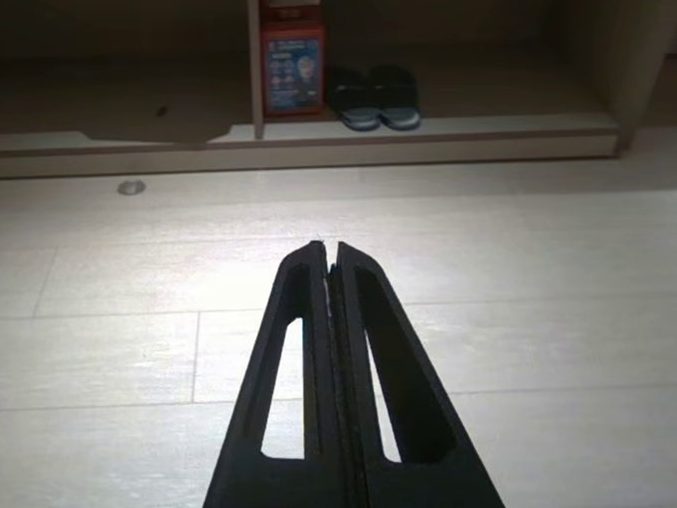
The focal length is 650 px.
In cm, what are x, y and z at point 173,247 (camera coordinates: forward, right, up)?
(122.8, -31.6, 1.2)

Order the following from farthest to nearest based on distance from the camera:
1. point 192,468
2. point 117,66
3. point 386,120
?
point 117,66 → point 386,120 → point 192,468

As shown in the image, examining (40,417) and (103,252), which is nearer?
(40,417)

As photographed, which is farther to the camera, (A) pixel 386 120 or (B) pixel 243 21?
(B) pixel 243 21

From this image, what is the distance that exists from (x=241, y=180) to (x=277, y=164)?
0.297ft

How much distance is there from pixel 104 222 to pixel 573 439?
3.046 ft

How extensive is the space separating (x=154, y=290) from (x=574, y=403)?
2.315ft

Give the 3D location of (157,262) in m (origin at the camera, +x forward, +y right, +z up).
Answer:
(1.194, -0.338, -0.014)

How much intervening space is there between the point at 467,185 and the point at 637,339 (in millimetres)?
490

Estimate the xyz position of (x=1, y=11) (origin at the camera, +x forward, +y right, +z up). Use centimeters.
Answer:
(163.6, -87.1, 62.8)

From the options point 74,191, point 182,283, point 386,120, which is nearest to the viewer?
point 182,283

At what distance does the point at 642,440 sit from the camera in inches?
37.07

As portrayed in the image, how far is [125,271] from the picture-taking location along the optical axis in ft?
3.838

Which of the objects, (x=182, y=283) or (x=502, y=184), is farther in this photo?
(x=502, y=184)

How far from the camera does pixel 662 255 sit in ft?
4.197

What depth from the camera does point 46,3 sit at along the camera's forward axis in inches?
64.60

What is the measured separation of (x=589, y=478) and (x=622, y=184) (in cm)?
77.4

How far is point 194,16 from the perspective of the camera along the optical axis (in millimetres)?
1714

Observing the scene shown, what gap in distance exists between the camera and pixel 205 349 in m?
1.034

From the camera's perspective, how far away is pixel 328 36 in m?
1.791

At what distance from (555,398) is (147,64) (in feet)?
4.202

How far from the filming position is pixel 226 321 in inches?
42.72

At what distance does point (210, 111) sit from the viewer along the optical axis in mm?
1505
